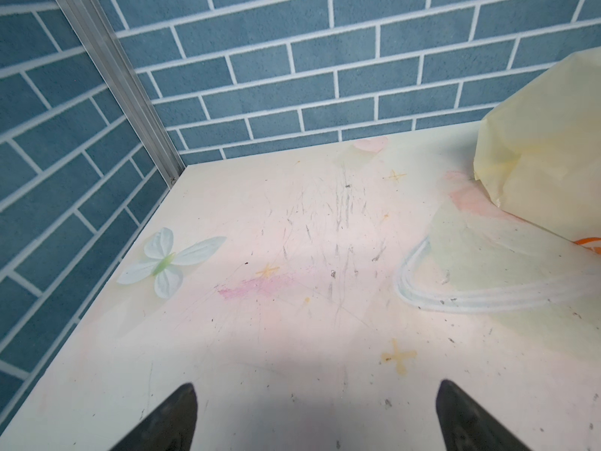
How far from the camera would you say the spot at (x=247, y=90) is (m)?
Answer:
0.396m
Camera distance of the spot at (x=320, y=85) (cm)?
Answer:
38.9cm
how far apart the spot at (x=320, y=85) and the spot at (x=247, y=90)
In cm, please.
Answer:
10.9cm
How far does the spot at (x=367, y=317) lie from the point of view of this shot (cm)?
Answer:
19.3cm
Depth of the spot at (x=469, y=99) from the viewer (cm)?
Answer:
38.8cm
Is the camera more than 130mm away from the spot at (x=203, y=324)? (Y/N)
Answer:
Y
